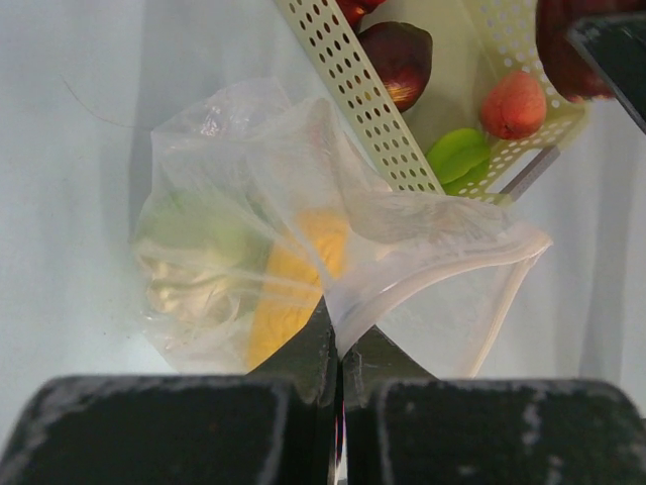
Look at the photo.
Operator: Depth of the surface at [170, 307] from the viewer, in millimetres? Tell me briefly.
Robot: The camera is separated from the surface at [170, 307] by 226 millimetres.
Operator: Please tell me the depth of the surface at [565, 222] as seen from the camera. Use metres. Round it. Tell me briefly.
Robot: The surface at [565, 222] sits 0.54 metres from the camera.
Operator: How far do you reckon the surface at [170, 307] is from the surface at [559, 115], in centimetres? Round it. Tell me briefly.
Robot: The distance separating the surface at [170, 307] and the surface at [559, 115] is roughly 42 centimetres.
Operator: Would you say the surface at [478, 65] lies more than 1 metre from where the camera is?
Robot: No
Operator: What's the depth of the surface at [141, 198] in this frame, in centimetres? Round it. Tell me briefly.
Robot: The z-distance from the camera to the surface at [141, 198] is 33 centimetres.
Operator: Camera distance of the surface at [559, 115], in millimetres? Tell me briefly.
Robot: The surface at [559, 115] appears at a camera distance of 440 millimetres.
